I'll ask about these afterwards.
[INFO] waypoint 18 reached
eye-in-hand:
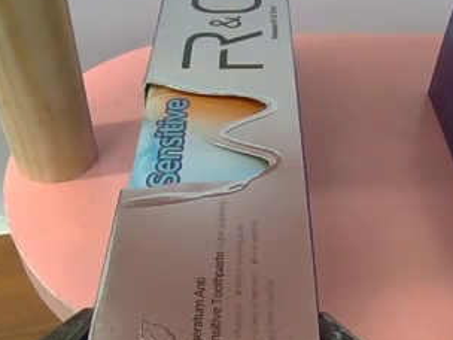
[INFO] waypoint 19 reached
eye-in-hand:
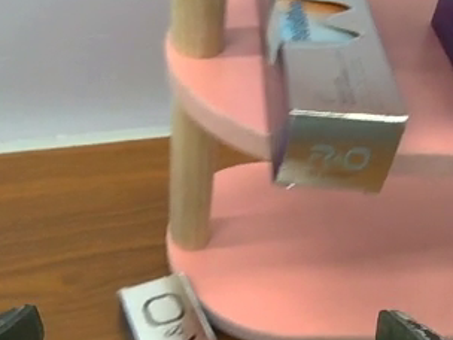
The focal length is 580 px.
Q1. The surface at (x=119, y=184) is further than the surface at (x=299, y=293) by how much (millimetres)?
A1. 113

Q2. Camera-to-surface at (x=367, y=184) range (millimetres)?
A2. 249

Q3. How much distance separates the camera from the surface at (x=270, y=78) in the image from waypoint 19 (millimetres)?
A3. 291

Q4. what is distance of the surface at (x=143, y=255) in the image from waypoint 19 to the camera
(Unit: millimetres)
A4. 466

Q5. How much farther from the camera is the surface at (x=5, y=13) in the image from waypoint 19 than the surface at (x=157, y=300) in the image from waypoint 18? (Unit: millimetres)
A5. 383

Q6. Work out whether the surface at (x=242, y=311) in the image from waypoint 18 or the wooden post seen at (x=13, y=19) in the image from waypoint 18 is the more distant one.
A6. wooden post seen at (x=13, y=19) in the image from waypoint 18

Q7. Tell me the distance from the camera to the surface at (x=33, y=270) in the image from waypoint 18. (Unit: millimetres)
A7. 176

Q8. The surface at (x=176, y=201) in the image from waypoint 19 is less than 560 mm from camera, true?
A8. Yes.

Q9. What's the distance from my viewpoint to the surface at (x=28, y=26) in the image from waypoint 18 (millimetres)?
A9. 170

